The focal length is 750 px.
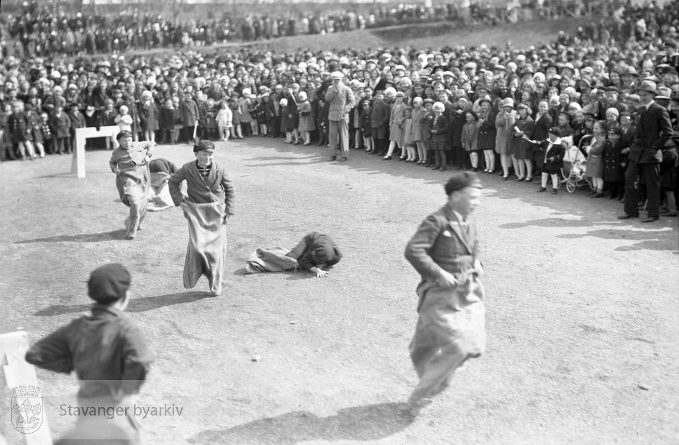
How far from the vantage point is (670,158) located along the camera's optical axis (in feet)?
38.7

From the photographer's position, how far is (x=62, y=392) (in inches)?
256

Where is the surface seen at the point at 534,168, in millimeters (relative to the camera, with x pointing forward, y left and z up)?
(14953, -3877, 1060)

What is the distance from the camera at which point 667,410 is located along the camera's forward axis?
6008mm

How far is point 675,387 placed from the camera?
641 cm

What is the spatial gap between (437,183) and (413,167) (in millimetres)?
1779

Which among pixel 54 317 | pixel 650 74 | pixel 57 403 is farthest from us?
pixel 650 74

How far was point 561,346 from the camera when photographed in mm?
7289

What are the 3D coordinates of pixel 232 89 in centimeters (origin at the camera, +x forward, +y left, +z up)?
(2252, 318, 396)

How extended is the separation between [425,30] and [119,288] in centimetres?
3915

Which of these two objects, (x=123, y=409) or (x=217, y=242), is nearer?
(x=123, y=409)

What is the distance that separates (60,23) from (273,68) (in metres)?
14.4

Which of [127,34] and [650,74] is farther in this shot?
[127,34]

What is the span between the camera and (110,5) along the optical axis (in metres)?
40.2

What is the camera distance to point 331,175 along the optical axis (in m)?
15.9

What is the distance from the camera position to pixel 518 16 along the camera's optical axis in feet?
133

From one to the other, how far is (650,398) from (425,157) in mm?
10814

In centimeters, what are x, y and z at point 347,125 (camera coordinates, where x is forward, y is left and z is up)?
(1734, -18, 223)

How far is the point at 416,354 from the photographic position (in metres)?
5.94

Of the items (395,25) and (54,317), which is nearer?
(54,317)

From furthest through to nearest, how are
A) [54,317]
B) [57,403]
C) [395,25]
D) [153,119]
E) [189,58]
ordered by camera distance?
[395,25], [189,58], [153,119], [54,317], [57,403]

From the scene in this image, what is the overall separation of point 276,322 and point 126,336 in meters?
3.79

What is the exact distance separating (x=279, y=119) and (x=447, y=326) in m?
16.0
